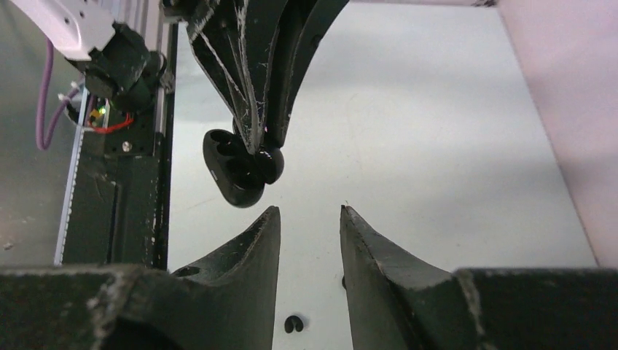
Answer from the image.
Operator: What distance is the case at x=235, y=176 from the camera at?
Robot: The depth is 0.202 metres.
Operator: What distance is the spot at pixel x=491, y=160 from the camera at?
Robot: The depth is 0.580 metres.
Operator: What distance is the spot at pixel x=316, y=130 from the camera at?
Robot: The depth is 0.553 metres.
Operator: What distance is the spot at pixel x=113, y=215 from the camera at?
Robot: The depth is 0.456 metres.
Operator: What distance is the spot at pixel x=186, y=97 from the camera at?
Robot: The depth is 0.541 metres.
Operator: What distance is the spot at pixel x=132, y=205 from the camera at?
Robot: The depth is 0.466 metres.
